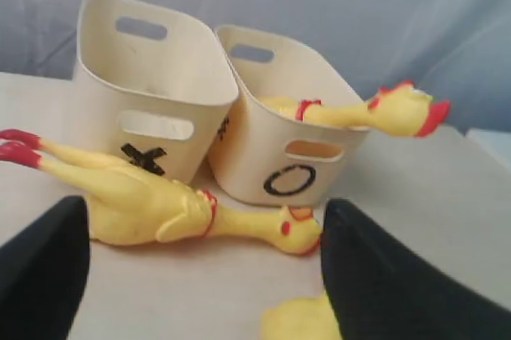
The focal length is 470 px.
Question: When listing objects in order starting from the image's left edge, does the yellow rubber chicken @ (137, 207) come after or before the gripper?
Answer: before

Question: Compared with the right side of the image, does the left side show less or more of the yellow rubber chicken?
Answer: more

